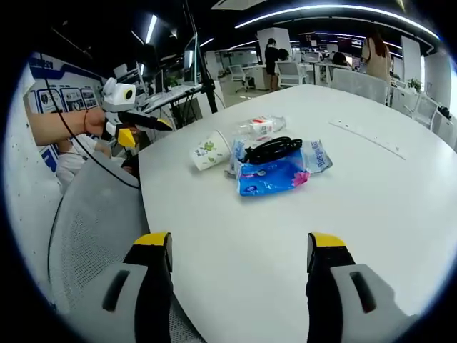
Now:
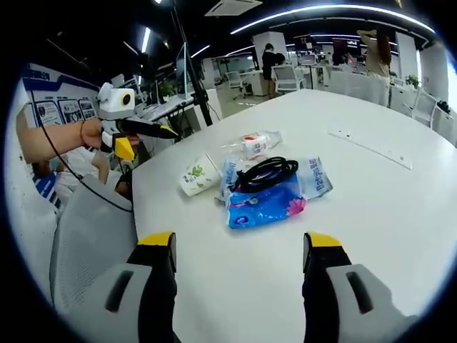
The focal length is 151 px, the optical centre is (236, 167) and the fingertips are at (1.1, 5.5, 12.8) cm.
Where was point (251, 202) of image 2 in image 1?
[259, 174]
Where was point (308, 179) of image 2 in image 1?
[310, 157]
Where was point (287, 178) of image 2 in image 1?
[292, 153]
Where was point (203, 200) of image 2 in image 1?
[213, 173]
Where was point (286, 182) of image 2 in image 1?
[291, 157]
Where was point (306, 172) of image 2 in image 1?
[309, 151]
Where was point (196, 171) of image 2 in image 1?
[207, 146]
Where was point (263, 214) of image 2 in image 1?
[271, 184]
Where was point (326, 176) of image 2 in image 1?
[327, 155]
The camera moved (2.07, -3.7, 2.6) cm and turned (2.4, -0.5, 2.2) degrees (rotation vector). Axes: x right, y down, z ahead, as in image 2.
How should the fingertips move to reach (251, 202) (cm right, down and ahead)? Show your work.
Same point in image 1: (259, 174)
Lens distortion: small
Corrected for the turn = (259, 174) rotated by (-2.4, 0.5, -2.2) degrees = (261, 179)
Parallax in y = 179 − 202 = -23 px
Pixels from centre = 179 − 167 = 12 px
Depth = (focal length × move down − pixels from centre × move ahead) / parallax = (151 × (-3.7) − 12 × 2.6) / (-23) = (-558.7 − 31.2) / (-23) = -589.9 / (-23) = 25.6 cm
Right of the camera ≈ 2.7 cm
Down from the camera ≈ 6.2 cm
Offset = (right, down, depth) − fingertips = (2.7, 6.2, 25.6) − (1.1, 5.5, 12.8) = (1.6, 0.7, 12.8) cm
Is that point where the fingertips would close? no
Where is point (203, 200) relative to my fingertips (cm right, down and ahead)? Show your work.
Same point in image 1: (213, 173)
Lens distortion: small
Corrected for the turn = (213, 173) rotated by (-2.4, 0.5, -2.2) degrees = (215, 180)
Parallax in y = 180 − 200 = -20 px
Pixels from centre = 180 − 167 = 13 px
Depth = (focal length × move down − pixels from centre × move ahead) / parallax = (151 × (-3.7) − 13 × 2.6) / (-20) = (-558.7 − 33.8) / (-20) = -592.5 / (-20) = 29.6 cm
Right of the camera ≈ -6.7 cm
Down from the camera ≈ 6.8 cm
Offset = (right, down, depth) − fingertips = (-6.7, 6.8, 29.6) − (1.1, 5.5, 12.8) = (-7.8, 1.3, 16.8) cm
Is that point where the fingertips would close? no
